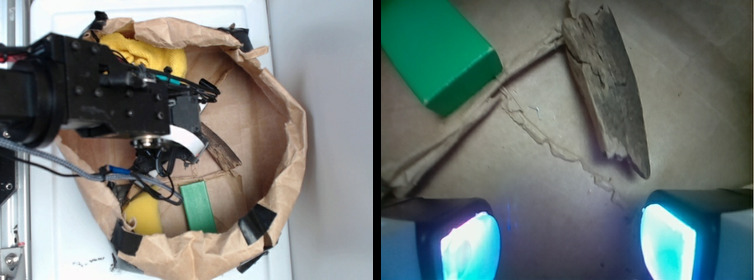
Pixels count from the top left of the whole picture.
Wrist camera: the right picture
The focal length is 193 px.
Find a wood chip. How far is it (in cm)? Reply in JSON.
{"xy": [611, 88], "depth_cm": 7.1}
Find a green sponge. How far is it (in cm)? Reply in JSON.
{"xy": [437, 52], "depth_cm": 6.1}
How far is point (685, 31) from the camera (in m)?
0.08
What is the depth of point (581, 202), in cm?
8.0
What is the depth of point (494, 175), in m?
0.08
